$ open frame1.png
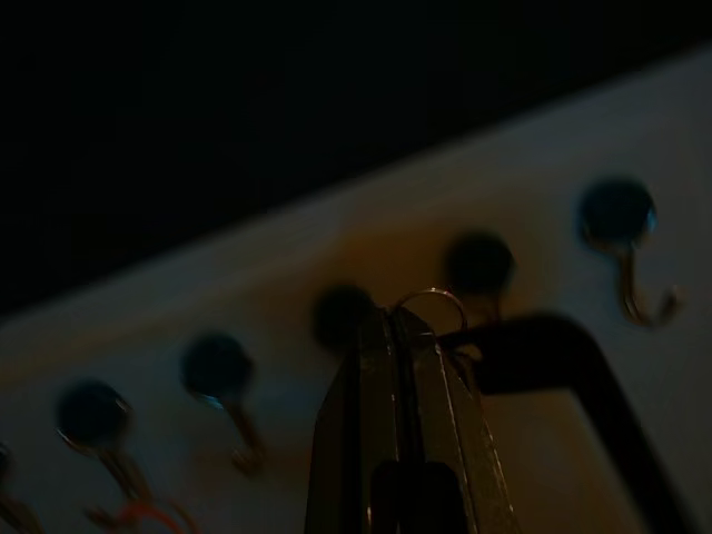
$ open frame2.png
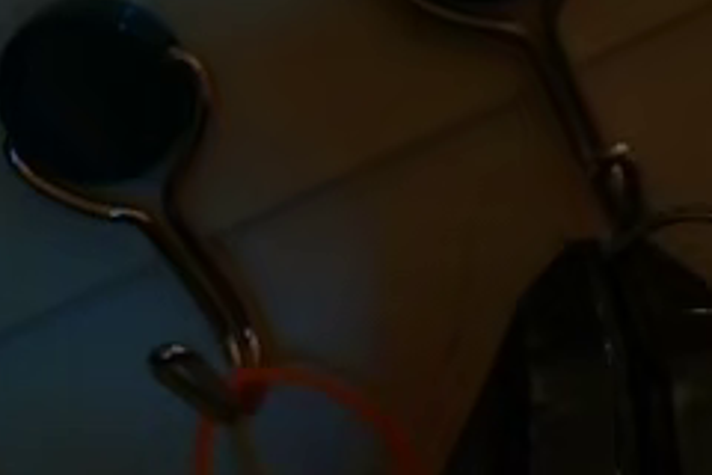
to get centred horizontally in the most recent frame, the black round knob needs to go right.
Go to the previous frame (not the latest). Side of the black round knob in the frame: right.
